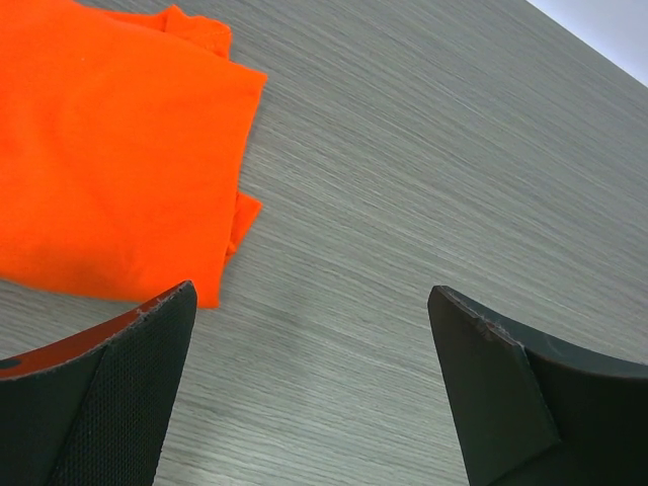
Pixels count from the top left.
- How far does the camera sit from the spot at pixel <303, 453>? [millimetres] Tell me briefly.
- Maybe 245 mm.
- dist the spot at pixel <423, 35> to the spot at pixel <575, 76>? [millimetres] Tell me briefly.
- Looks like 221 mm.
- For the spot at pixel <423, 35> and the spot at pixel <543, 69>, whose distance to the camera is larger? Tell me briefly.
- The spot at pixel <543, 69>.
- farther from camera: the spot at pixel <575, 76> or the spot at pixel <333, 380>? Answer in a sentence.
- The more distant is the spot at pixel <575, 76>.
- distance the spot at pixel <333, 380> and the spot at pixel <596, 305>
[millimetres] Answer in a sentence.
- It's about 284 mm.
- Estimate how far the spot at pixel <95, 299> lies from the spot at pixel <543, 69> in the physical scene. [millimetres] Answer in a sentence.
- That's roughly 506 mm.
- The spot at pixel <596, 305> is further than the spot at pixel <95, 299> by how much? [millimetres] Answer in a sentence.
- The gap is 154 mm.
